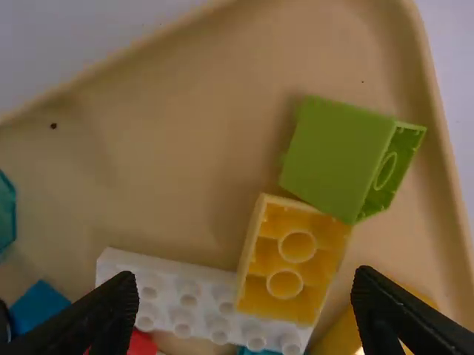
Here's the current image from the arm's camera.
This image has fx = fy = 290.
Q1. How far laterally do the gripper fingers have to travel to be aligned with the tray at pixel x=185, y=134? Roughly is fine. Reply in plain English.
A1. 2 cm left.

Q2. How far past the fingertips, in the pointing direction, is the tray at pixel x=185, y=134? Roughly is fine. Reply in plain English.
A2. Around 4 cm to go.

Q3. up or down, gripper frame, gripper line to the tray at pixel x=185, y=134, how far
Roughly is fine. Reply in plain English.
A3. Move 4 cm up.

